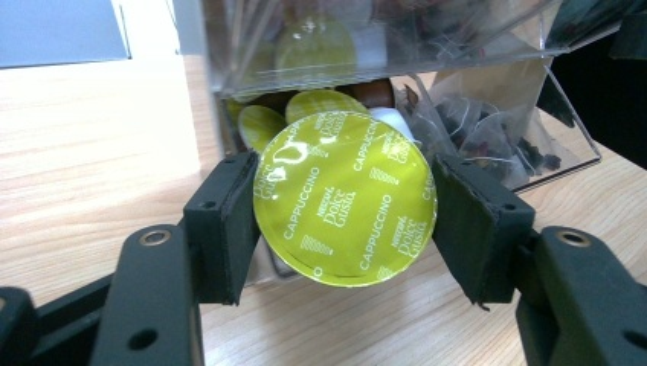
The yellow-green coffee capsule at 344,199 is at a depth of 84 mm.
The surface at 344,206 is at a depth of 84 mm.
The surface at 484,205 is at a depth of 76 mm.
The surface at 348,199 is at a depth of 84 mm.
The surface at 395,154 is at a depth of 88 mm.
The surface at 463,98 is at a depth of 282 mm.
